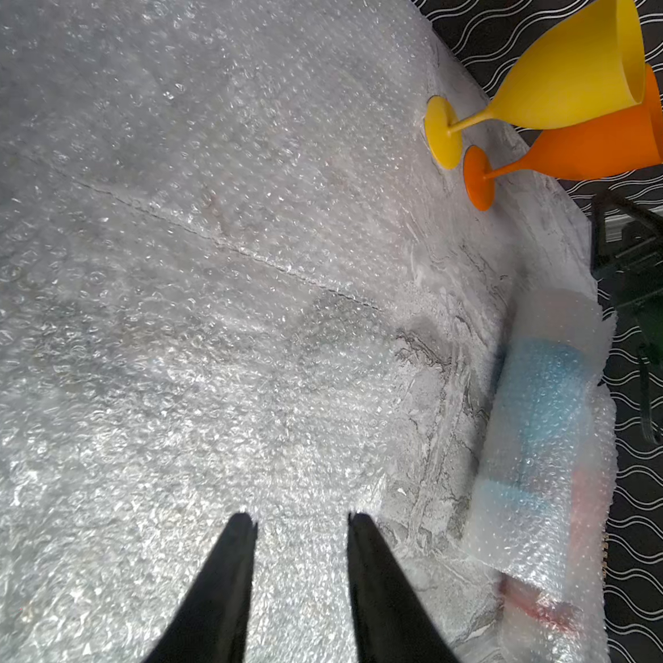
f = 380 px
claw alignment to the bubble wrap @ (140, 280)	left 9.5 centimeters, then up 1.2 centimeters
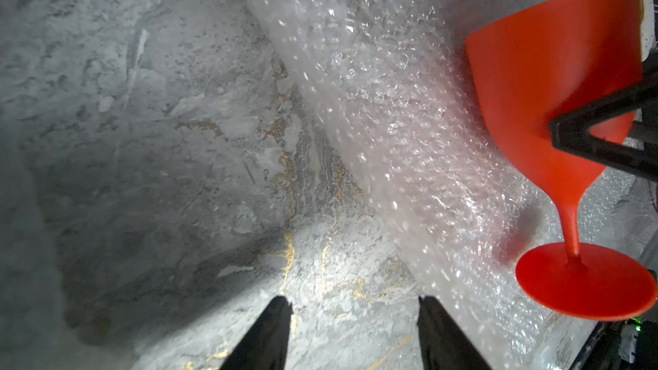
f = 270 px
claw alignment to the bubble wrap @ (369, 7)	right 0.6 centimeters, then up 9.3 centimeters
